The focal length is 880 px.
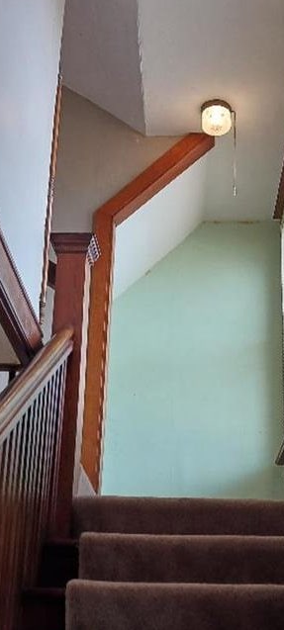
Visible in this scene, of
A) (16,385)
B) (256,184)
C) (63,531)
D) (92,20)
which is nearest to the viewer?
(16,385)

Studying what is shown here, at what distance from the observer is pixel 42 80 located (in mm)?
3403

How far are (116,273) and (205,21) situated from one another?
61.0 inches

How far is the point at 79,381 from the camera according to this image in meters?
3.06

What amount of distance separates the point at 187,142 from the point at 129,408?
1588mm

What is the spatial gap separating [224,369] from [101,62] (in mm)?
1910

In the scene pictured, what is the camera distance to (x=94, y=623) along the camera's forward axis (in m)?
2.09

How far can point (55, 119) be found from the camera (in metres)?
3.80

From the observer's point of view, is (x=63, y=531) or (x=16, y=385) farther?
(x=63, y=531)

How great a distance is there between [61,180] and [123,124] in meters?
0.50

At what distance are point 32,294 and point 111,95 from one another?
6.97 feet

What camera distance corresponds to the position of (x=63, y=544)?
8.38 ft

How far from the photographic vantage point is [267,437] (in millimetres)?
5182

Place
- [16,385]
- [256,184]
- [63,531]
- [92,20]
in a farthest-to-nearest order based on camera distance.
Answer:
[256,184] → [92,20] → [63,531] → [16,385]

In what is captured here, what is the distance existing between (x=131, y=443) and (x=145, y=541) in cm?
280

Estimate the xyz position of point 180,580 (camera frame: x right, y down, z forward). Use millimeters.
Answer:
(105, 726, 2353)

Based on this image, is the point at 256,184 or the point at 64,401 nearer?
the point at 64,401

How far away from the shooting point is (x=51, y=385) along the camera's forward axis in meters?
2.78

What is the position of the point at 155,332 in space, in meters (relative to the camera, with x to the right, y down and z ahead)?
(0.09, 0.11, 5.51)

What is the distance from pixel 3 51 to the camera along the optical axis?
276cm

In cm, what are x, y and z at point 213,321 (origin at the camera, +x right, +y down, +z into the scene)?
(45, 4, 555)

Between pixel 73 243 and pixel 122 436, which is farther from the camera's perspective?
pixel 122 436

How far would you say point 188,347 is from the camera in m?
5.47
